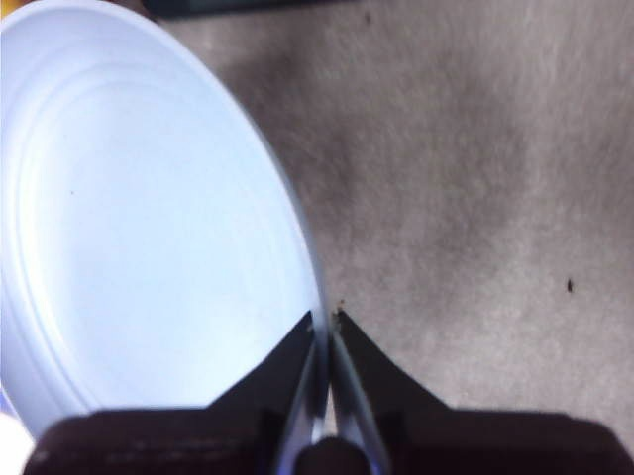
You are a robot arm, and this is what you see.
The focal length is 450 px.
Is the spot at (7, 69) more in the foreground than the spot at (324, 91)?
=> Yes.
The spot at (110, 378) — depth? Tell me briefly.
=> I'd say 20.3 cm.
how far is the spot at (255, 309) from the spot at (324, 91) in real life
Tell me briefly.
=> Looks like 14.8 cm.
